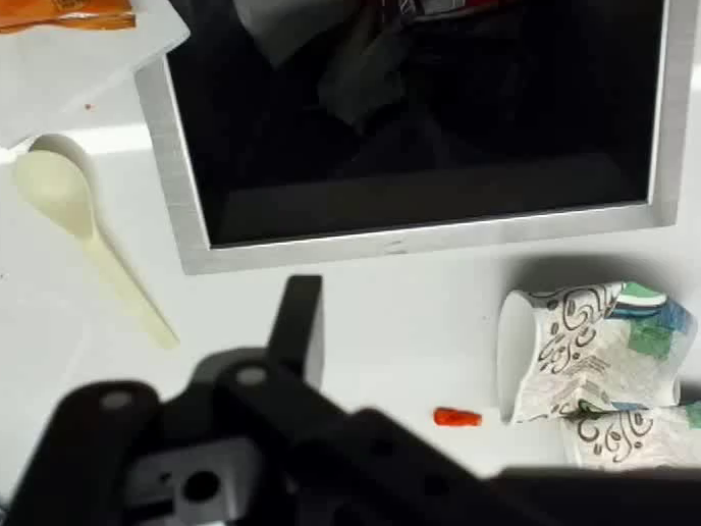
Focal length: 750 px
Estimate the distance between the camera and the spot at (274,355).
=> Around 12.6 cm
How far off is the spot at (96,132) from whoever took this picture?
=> Around 40.0 cm
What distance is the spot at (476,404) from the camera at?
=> Around 49.9 cm
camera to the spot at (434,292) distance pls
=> Around 45.3 cm
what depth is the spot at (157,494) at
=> Around 11.4 cm
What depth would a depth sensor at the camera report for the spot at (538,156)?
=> Around 43.3 cm
